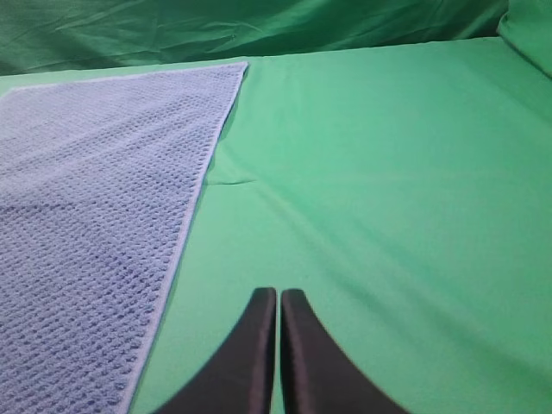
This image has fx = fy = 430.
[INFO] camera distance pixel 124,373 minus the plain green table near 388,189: -10.9 centimetres.
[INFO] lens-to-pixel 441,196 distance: 35.4 centimetres.
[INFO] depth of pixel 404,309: 27.2 centimetres.
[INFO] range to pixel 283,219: 35.7 centimetres.
